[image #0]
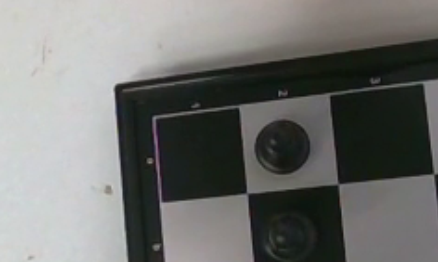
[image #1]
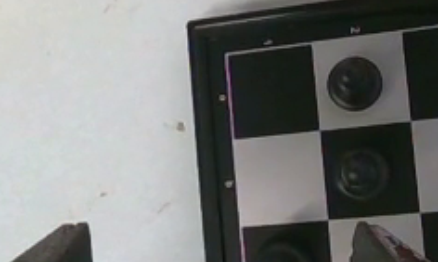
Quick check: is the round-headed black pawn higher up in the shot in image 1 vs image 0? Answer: yes
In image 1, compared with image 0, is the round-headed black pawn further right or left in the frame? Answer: right
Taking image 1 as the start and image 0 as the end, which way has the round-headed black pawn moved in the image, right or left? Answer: left
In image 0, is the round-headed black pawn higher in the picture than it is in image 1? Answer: no
